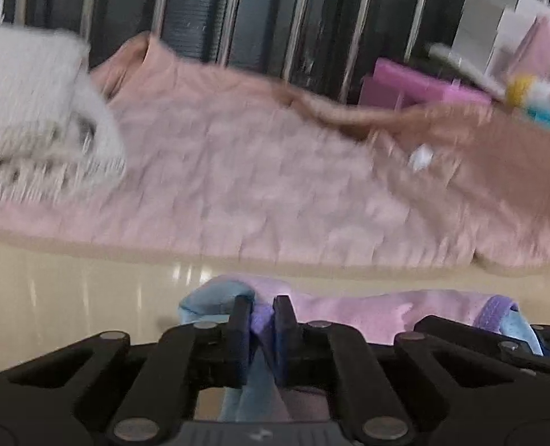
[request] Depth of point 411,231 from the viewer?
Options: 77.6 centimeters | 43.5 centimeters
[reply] 43.5 centimeters
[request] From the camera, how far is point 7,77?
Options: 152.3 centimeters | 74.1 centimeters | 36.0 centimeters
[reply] 36.0 centimeters
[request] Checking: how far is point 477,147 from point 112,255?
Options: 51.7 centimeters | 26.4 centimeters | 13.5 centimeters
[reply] 51.7 centimeters
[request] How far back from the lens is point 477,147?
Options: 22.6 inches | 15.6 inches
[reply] 22.6 inches
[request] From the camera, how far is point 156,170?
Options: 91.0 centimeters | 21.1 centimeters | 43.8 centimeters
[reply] 43.8 centimeters
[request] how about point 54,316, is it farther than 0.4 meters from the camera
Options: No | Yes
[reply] No
